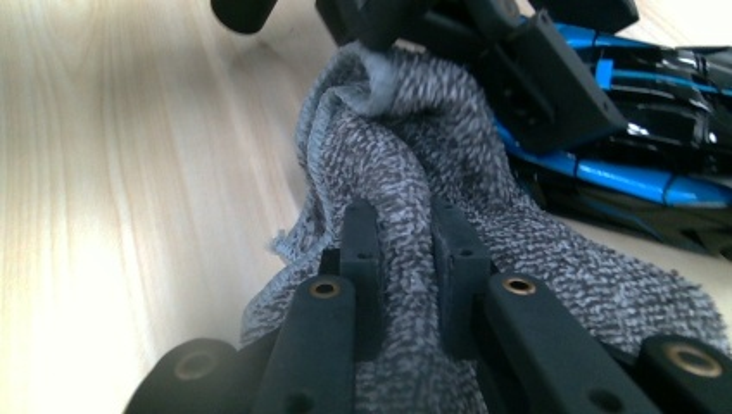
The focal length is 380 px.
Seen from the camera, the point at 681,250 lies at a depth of 118 mm.
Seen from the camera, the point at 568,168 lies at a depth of 110 mm.
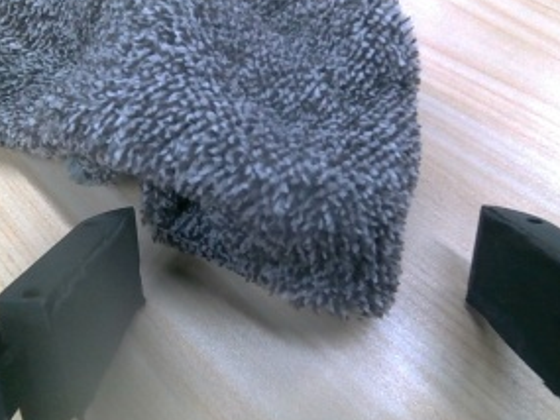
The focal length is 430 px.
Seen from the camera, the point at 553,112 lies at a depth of 131 mm.
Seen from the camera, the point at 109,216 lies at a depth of 84 mm.
